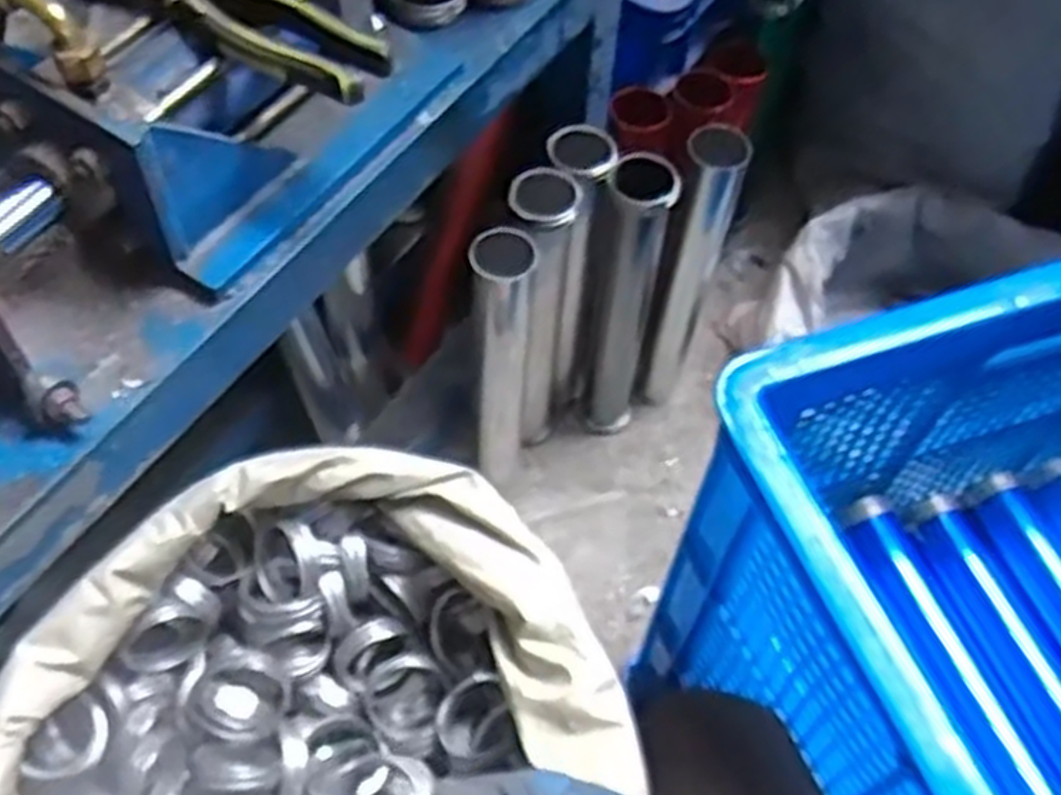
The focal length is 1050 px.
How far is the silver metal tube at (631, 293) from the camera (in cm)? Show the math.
Edges: (651, 154), (590, 430)
True span ≈ 27.1 cm
Span in pixels = √((651 − 590)² + (430 − 154)²) = 283 px
Depth = focal length × true span / span in pixels = 1050 × 27.1 / 283 = 100.5 cm
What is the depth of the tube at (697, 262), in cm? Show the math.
Edges: (723, 123), (666, 402)
True span ≈ 27.4 cm
Span in pixels = √((723 − 666)² + (402 − 123)²) = 285 px
Depth = focal length × true span / span in pixels = 1050 × 27.4 / 285 = 100.9 cm
